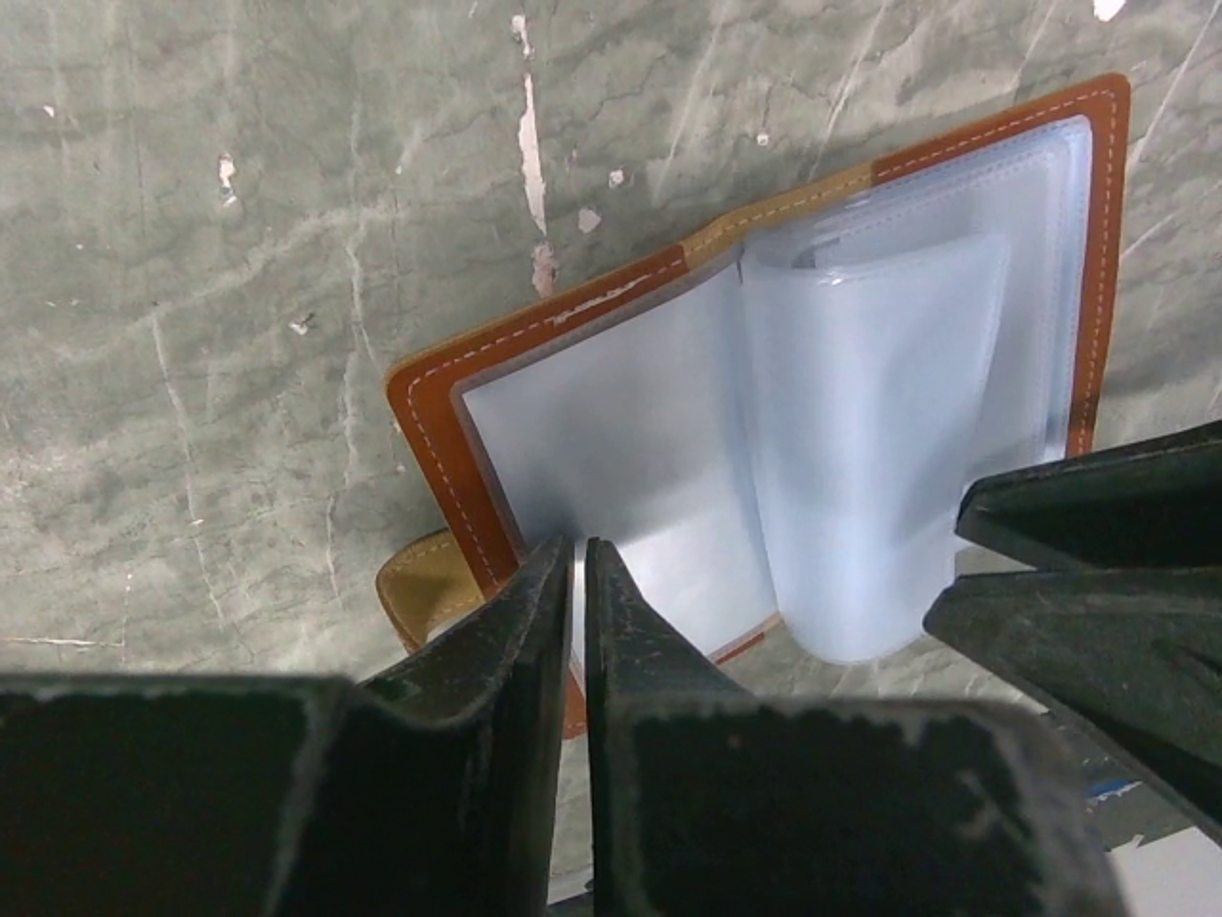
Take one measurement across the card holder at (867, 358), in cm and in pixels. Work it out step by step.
True size ≈ 4.6 cm
Edge pixels: (751, 447), (969, 447)
Size in the image = 969 - 751 = 218 px
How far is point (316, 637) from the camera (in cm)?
16.1
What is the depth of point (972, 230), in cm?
14.2
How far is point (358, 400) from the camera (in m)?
0.14
